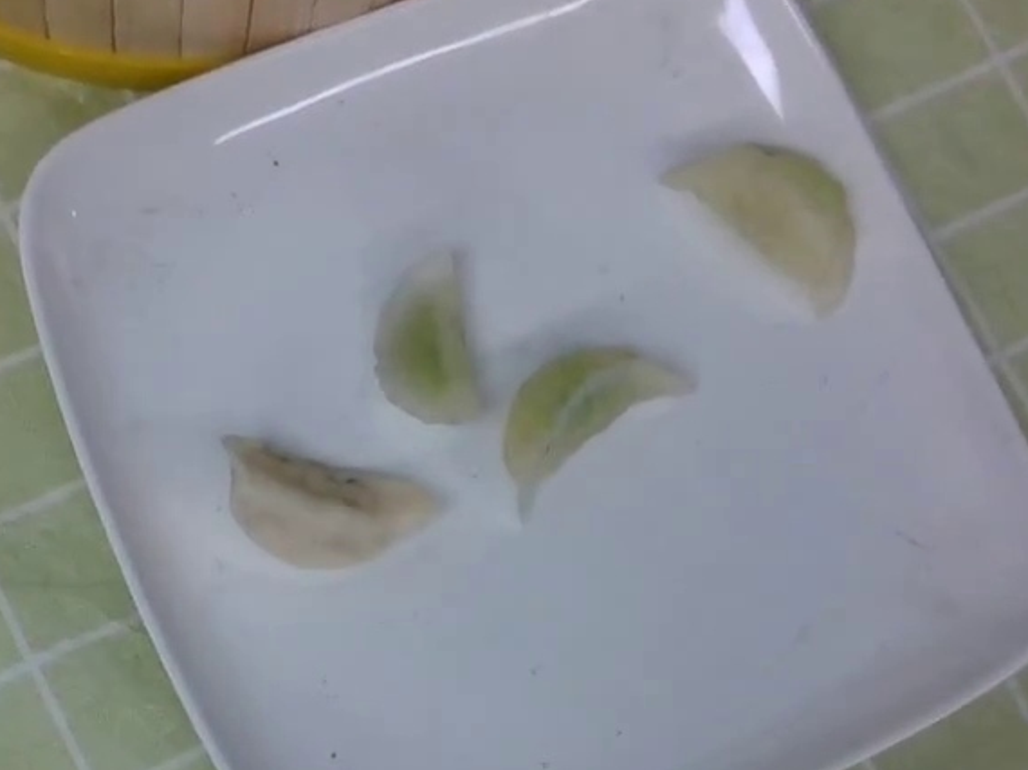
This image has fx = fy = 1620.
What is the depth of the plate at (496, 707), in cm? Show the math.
Real size ≈ 23.9 cm
Edges: (136, 595), (922, 242)
Size in pixels = sqrt((922 - 136)^2 + (595 - 242)^2) = 862 px
Distance = focal length * real size / size in pixels = 1620 * 23.9 / 862 = 44.9 cm
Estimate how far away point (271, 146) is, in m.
0.451
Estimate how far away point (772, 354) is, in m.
0.455
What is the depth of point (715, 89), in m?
0.466
